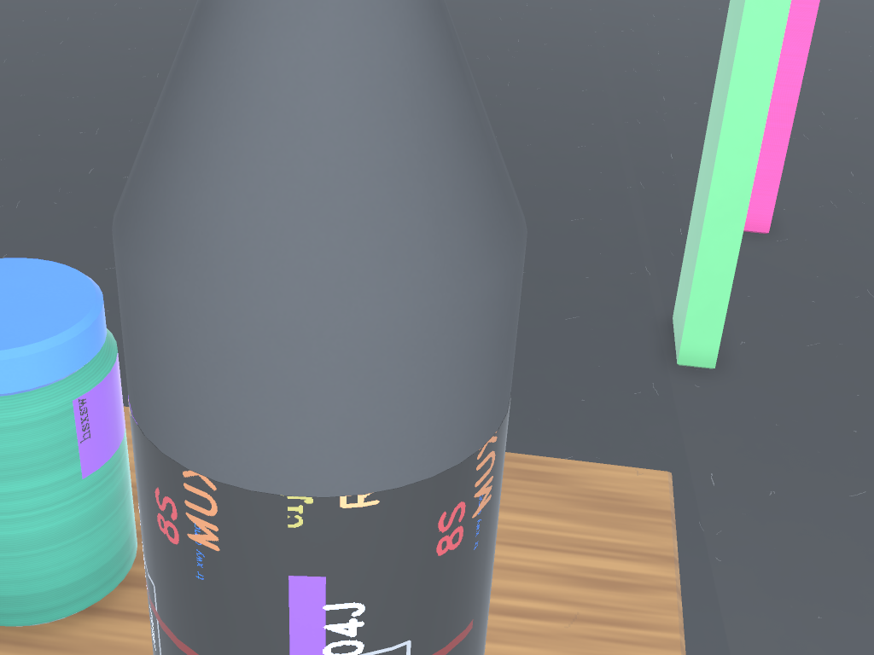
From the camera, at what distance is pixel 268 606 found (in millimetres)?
214

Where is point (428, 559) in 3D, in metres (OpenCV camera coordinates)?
(-0.002, 0.044, 0.217)

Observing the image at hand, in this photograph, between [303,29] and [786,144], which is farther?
[786,144]

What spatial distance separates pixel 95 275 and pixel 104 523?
1.55 metres

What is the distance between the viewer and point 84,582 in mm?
367

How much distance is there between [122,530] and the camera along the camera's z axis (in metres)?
0.38

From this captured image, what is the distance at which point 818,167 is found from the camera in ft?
7.89

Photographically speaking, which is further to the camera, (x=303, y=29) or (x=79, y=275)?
(x=79, y=275)

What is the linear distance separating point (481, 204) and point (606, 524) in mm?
260

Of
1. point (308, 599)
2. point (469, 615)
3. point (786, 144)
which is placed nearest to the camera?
point (308, 599)

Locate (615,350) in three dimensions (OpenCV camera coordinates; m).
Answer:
(0.267, 0.035, 1.724)

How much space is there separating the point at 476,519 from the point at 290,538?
0.04 meters

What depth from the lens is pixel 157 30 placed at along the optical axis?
9.807ft

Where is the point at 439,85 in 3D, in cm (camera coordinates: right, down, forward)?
(0.0, -3.9, 18.7)

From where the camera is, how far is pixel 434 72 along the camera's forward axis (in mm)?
186

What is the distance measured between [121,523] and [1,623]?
1.85 inches

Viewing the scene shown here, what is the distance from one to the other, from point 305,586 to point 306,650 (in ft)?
0.05

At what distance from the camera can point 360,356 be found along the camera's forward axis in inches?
7.37

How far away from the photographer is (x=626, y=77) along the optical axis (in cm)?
286.1

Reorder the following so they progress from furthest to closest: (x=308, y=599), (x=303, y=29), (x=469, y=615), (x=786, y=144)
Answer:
(x=786, y=144)
(x=469, y=615)
(x=308, y=599)
(x=303, y=29)

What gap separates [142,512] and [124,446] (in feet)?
0.48

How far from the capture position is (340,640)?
21.9 cm

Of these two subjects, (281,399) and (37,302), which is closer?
(281,399)
